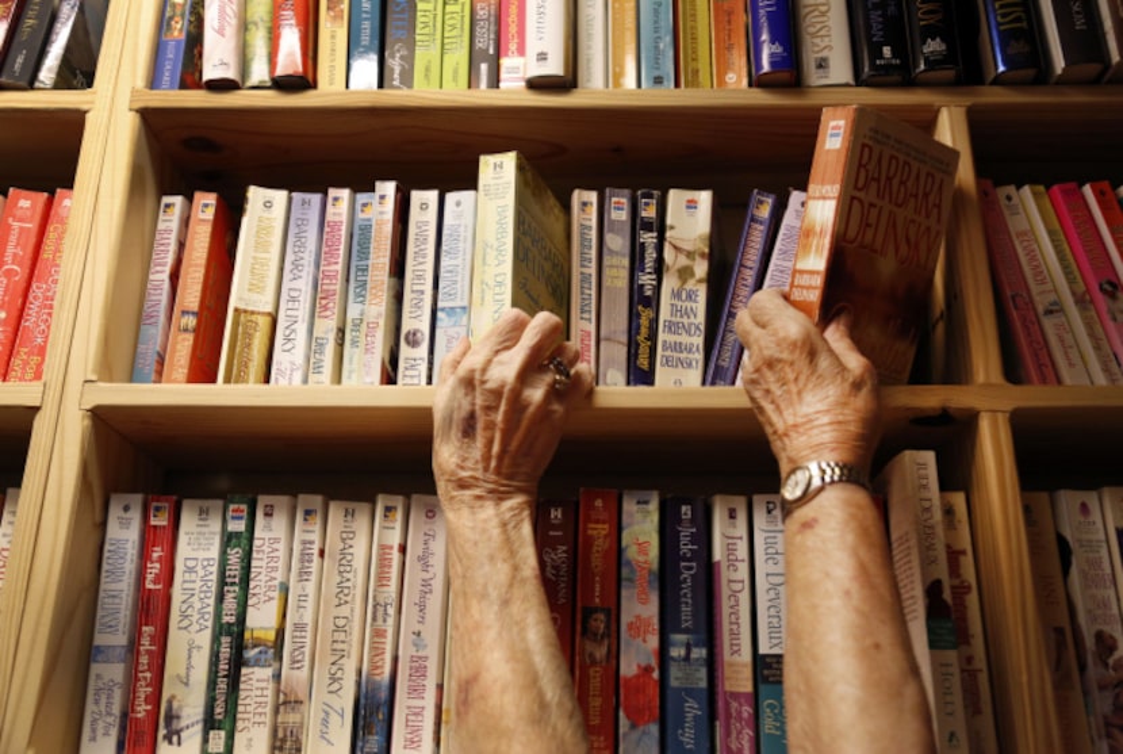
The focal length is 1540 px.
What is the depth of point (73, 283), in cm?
105.2
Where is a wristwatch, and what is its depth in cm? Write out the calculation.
Position in the image: (816, 482)
Endpoints: (780, 494), (859, 469)
Size in pixels = sqrt((859 - 780)**2 + (494 - 469)**2) = 83 px
Real size ~ 5.1 cm
Depth = focal length * real size / size in pixels = 1540 * 5.1 / 83 = 94.6 cm
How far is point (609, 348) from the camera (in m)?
1.048
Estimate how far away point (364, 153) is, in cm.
118.0
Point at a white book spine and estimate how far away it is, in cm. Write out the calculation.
Position in the image: (301, 619)
Endpoints: (290, 743), (311, 494)
Size in pixels = sqrt((311 - 290)**2 + (743 - 494)**2) = 250 px
Real size ~ 16.2 cm
Depth = focal length * real size / size in pixels = 1540 * 16.2 / 250 = 99.8 cm
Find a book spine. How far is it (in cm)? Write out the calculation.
Position in the image: (639, 623)
Endpoints: (639, 490), (639, 753)
Size in pixels = 753 - 490 = 263 px
Real size ~ 16.9 cm
Depth = focal length * real size / size in pixels = 1540 * 16.9 / 263 = 99.0 cm
